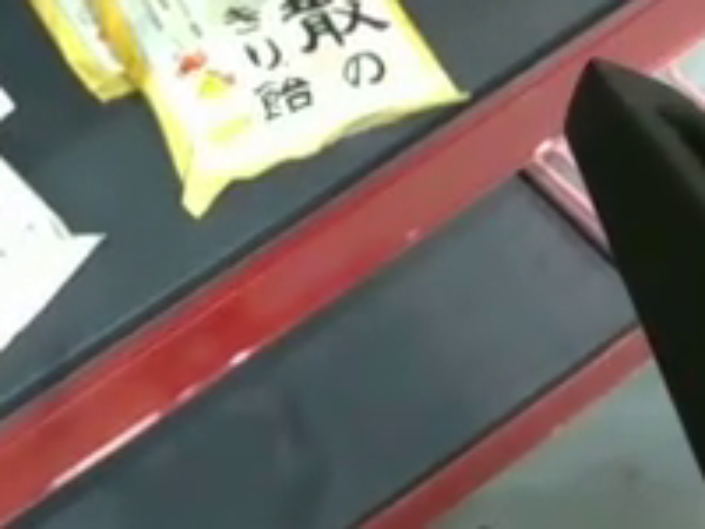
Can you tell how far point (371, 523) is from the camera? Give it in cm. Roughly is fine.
85
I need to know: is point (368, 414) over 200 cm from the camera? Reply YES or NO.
NO
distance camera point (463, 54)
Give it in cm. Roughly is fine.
54
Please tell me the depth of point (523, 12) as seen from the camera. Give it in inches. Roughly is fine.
22
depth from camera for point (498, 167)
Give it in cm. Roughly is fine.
56
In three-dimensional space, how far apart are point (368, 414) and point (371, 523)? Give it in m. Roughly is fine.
0.07
